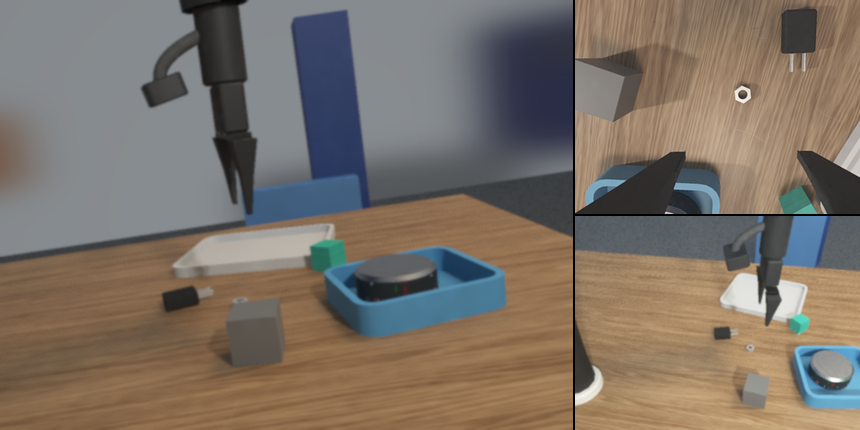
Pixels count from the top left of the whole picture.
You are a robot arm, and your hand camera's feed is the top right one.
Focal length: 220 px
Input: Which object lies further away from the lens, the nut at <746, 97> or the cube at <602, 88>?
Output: the nut
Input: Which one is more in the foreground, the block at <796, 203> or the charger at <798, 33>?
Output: the charger
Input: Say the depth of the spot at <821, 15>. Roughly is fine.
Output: 22 cm
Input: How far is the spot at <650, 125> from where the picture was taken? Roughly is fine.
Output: 25 cm
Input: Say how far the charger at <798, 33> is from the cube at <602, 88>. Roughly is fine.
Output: 18 cm
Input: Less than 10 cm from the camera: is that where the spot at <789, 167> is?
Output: no
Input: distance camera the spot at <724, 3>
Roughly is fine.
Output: 22 cm
